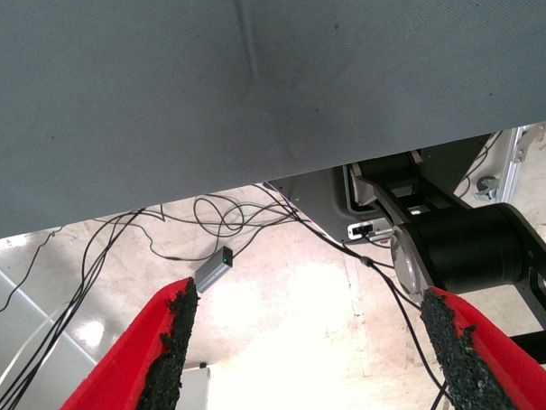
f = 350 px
Guess how far the point at (328,154) is from the lens. Reply in plain English.
Answer: The photo places the point at (328,154) at a depth of 9.1 inches.
camera to the point at (465,87) distance pls
Reply in plain English.
Answer: The distance from the camera to the point at (465,87) is 8.3 inches.
Tell me how far it is between the point at (209,73) and the point at (465,87). Reply in plain English.
Answer: The vector from the point at (209,73) to the point at (465,87) has a length of 6.0 inches.
What is the depth value of the point at (209,73)? Reply in plain English.
Answer: Seen from the camera, the point at (209,73) lies at a depth of 7.7 inches.
Work out which of the point at (342,360) and the point at (380,23) is closer to the camera. Reply in plain English.
Answer: Depth-wise, of the point at (342,360) and the point at (380,23), the nearer is the point at (380,23).
depth of the point at (217,202)
Reply in plain English.
Answer: The distance from the camera to the point at (217,202) is 52.3 inches.
Give me the depth of the point at (495,162). Reply in plain English.
Answer: The camera depth at the point at (495,162) is 49.6 inches.
Not the pixel distance, the real one: how far is the point at (342,360) from the point at (495,162)? Reply in plain English.
Answer: Taking depth into account, the point at (342,360) and the point at (495,162) are 54.7 inches apart.
